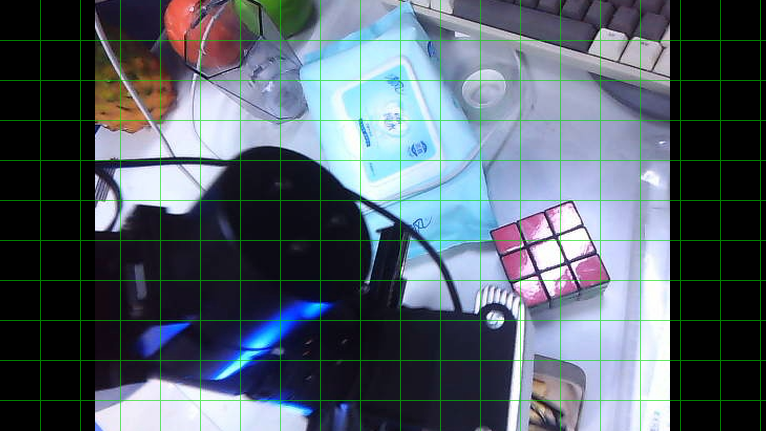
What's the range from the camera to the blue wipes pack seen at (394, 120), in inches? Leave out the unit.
15.5
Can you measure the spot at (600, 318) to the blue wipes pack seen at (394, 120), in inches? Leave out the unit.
8.5
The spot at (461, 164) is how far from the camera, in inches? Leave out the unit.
14.4
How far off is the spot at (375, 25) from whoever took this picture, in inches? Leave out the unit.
17.0
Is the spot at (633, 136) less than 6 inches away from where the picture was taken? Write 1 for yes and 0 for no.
0
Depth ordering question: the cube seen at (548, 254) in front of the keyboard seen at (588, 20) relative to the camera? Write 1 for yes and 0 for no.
1
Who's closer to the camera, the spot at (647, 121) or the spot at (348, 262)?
spot at (348, 262)
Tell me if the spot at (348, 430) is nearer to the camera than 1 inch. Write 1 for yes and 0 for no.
0
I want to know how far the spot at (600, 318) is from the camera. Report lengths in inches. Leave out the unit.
13.4
